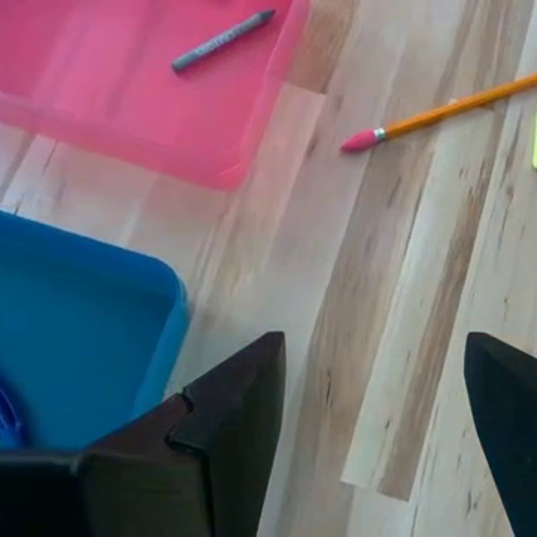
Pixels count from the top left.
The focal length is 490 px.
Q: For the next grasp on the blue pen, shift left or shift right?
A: Left, judging by the image.
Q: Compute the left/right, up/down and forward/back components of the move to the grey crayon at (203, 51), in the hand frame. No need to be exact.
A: It's 11 centimetres to the left, 9 centimetres up and 28 centimetres forward.
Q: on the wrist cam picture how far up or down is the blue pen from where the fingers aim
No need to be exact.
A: 12 centimetres down in the tool frame.
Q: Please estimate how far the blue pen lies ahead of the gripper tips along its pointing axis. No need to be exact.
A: It's 14 centimetres.
